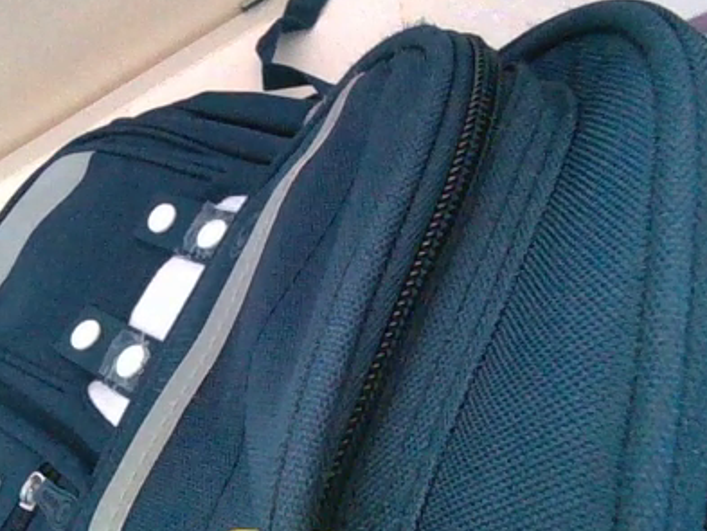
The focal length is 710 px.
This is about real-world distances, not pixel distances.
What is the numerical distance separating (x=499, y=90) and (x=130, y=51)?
0.430 m

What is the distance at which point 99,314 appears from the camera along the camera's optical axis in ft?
1.040

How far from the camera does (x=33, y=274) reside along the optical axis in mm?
332

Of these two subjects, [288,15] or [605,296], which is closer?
[605,296]

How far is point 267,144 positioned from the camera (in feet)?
1.178

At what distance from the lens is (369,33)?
0.484 meters

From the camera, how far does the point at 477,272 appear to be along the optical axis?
0.108 m

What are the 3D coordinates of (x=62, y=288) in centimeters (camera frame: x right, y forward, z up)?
(-14.0, 32.6, -1.1)

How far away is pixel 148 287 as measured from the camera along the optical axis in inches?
12.68

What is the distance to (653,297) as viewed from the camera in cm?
10.0

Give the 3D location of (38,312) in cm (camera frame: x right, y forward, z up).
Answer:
(-15.0, 32.1, -2.2)

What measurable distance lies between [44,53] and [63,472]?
0.292 meters

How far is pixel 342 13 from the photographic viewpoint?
49.6cm

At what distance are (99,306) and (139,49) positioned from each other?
0.805 ft

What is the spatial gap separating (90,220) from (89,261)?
0.080ft

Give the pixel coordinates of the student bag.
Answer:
(486,330)

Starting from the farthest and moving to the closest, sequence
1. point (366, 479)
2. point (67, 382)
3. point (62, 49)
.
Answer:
point (62, 49)
point (67, 382)
point (366, 479)

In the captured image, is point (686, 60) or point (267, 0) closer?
point (686, 60)
